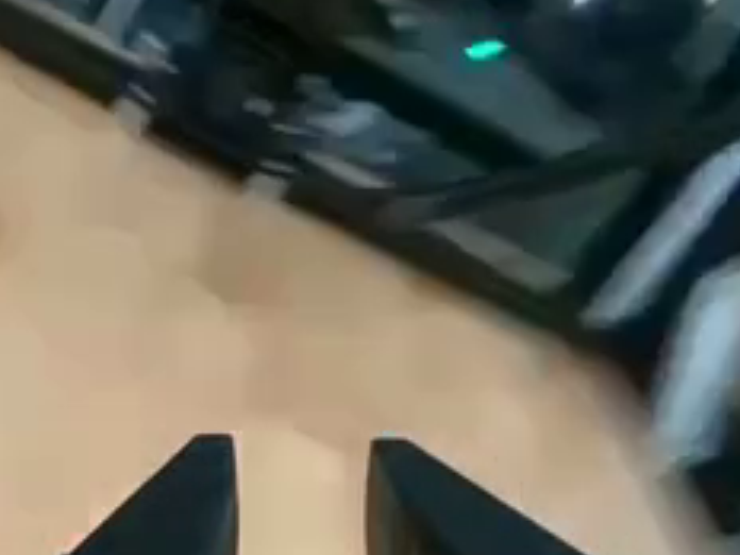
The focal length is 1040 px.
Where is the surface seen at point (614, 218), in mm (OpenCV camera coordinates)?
(175, -43, 803)

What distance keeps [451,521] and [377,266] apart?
25.91 inches

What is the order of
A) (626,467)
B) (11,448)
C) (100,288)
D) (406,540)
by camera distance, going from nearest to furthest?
(406,540), (11,448), (100,288), (626,467)

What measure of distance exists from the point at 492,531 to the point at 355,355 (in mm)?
503

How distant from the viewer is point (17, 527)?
31.5 cm

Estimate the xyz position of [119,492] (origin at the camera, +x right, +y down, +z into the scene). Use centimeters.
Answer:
(-9.0, 7.8, 36.2)

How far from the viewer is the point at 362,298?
2.193 feet

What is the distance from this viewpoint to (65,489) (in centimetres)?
34.3

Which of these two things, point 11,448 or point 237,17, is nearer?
point 11,448

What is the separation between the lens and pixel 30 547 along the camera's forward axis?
31.1 centimetres

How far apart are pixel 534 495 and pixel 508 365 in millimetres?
164

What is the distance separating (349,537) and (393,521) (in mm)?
346

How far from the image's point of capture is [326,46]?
722 mm

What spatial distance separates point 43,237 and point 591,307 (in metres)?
0.488

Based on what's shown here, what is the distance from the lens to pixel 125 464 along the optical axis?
14.79 inches

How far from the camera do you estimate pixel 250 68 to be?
718 millimetres

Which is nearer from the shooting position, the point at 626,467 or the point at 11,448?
the point at 11,448

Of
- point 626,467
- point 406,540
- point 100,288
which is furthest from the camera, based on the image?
point 626,467

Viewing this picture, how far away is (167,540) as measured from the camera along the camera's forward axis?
0.077 m

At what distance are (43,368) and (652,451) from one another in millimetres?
472

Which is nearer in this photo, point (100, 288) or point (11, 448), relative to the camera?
point (11, 448)

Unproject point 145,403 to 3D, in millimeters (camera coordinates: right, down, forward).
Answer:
(-94, 52, 419)

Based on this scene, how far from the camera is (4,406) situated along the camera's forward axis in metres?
0.363
